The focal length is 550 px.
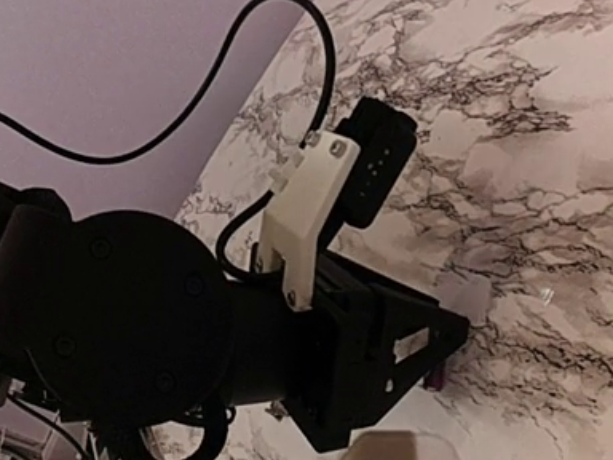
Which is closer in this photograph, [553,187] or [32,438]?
[553,187]

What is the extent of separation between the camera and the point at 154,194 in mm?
799

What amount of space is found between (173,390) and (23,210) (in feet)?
0.200

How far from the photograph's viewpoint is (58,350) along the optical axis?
0.125m

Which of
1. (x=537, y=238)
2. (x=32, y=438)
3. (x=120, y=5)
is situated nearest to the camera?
(x=537, y=238)

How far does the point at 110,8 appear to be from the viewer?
0.719 meters

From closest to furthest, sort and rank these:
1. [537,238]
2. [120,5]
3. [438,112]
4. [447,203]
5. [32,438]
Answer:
[537,238]
[447,203]
[438,112]
[120,5]
[32,438]

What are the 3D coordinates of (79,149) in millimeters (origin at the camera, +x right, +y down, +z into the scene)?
(-329, -116, 744)

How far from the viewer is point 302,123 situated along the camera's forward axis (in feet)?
1.901

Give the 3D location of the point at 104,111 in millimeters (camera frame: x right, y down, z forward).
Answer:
(-292, -171, 747)

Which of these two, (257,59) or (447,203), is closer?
(447,203)

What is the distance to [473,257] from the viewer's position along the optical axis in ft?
1.013

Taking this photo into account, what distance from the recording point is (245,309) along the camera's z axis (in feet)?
0.721

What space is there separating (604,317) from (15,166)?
0.739 m

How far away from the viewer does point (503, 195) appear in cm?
31.3

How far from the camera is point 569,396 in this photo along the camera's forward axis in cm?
22.2

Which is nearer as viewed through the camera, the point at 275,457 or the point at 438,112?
the point at 275,457

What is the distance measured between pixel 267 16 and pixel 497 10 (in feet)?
1.583

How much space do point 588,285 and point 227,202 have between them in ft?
1.517

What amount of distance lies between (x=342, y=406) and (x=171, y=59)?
0.680 metres

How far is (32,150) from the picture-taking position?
2.330 ft

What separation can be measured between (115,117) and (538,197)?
2.083 ft

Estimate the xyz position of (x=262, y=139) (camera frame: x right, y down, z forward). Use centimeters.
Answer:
(-5.3, -10.7, 64.8)
